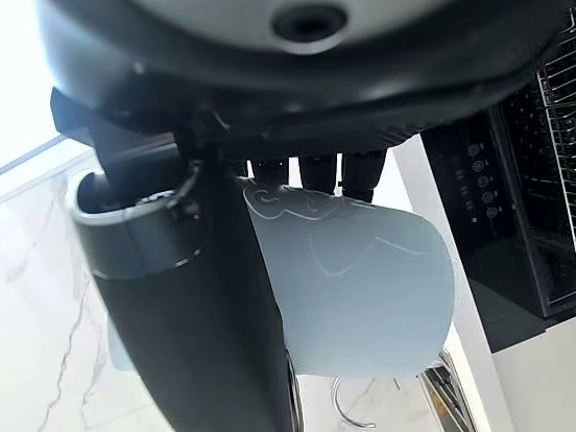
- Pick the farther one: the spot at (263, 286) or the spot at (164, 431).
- The spot at (164, 431).
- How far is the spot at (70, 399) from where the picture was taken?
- 0.972m.
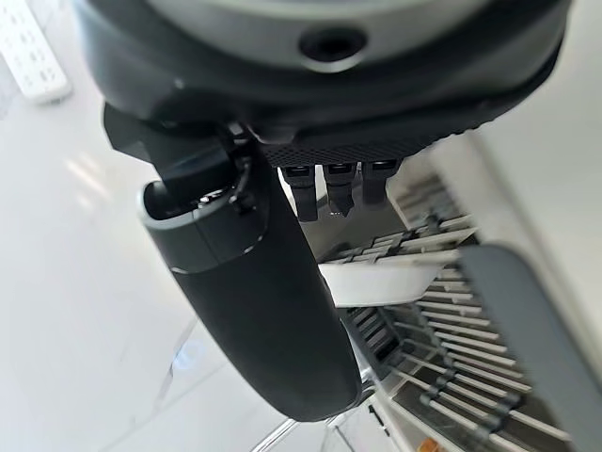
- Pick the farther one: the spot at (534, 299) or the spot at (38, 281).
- The spot at (38, 281).
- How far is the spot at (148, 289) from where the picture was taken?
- 0.484m.
